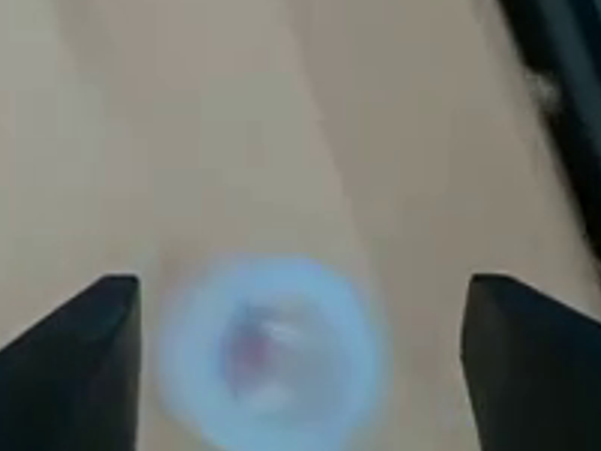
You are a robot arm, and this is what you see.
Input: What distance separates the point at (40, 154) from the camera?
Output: 0.201m
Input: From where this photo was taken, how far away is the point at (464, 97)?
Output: 0.223m
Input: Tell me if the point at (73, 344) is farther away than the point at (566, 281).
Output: no
